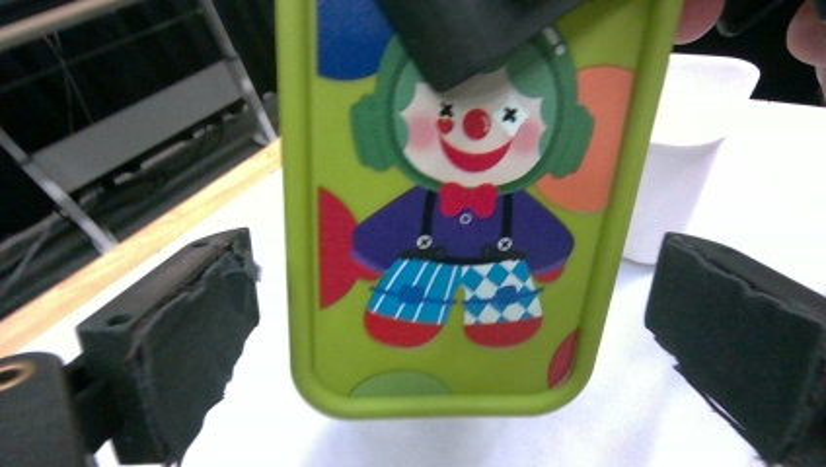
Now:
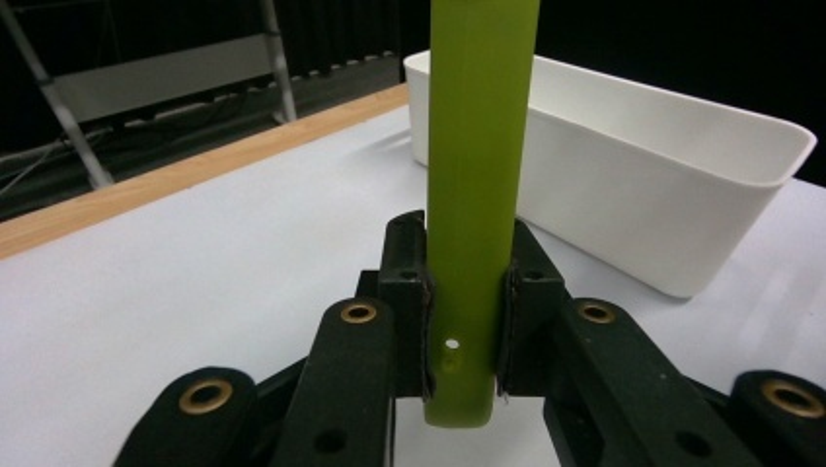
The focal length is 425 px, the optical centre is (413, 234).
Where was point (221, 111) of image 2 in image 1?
[203, 146]
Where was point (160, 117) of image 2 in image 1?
[146, 166]
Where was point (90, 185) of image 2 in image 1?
[96, 249]
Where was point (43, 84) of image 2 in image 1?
[24, 164]
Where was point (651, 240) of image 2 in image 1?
hidden
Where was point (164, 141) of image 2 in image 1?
[155, 188]
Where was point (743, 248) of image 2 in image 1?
[717, 191]
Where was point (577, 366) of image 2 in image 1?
on the gripper
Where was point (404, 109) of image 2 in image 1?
hidden
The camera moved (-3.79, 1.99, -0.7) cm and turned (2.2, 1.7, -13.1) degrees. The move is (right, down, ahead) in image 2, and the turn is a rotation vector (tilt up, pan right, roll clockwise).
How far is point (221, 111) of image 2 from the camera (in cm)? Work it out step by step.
Same point in image 1: (203, 146)
Lens distortion: small
With the camera's turn undone = (203, 146) rotated by (-2.2, -1.7, 13.1) degrees = (213, 115)
Parallax in x = 213 - 221 = -8 px, too small to triangulate
Depth by eye ≈ 205.8 cm
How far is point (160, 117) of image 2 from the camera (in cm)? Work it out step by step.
Same point in image 1: (146, 166)
Lens distortion: small
With the camera's turn undone = (146, 166) rotated by (-2.2, -1.7, 13.1) degrees = (151, 121)
Parallax in x = 151 - 160 = -9 px, too small to triangulate
Depth by eye ≈ 199.7 cm
